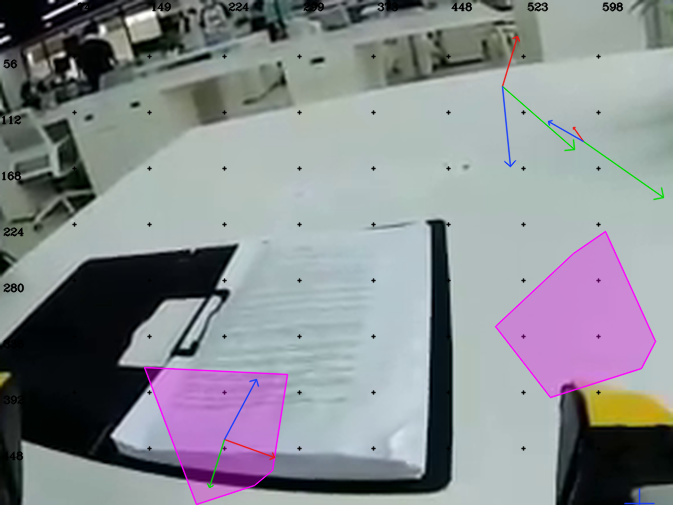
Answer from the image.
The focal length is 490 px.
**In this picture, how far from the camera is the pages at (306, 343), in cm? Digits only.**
37.3

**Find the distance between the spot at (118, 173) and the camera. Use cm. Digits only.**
276.9

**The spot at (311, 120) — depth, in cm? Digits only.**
104.1

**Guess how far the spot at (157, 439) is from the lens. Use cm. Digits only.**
30.6

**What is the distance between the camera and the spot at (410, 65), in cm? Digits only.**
460.9

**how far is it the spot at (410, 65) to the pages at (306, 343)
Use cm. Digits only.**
472.4

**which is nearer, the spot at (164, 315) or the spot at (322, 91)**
spot at (164, 315)

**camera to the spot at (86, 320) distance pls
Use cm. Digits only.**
48.9

